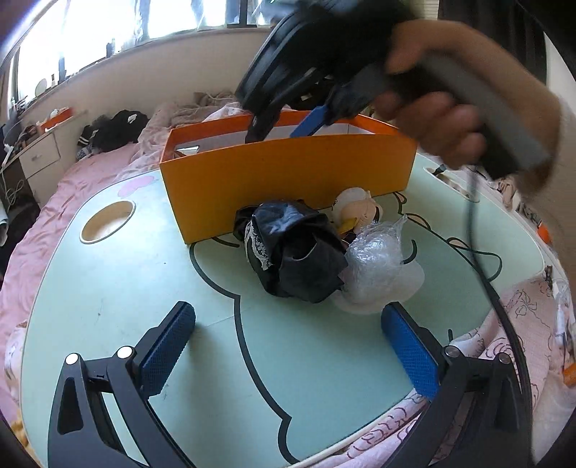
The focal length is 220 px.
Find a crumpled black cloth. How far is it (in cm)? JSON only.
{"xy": [292, 252], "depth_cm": 10.2}
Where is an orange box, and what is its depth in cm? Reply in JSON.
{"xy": [288, 169], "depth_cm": 15.7}
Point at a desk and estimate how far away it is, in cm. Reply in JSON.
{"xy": [108, 288], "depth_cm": 12.3}
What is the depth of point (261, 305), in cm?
12.4
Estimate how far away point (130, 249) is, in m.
0.155
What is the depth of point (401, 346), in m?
0.085
